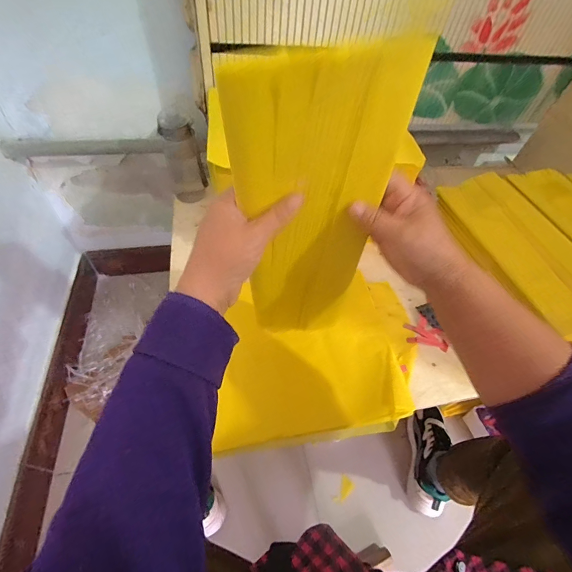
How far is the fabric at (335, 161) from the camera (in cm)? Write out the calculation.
Edge pixels: (305, 48), (305, 327)
Physical size ≈ 27.7 cm
Size in the image = 327 - 48 = 279 px
Focal length ≈ 310 px
Distance = focal length * physical size / size in the image = 310 * 27.7 / 279 = 30.8 cm
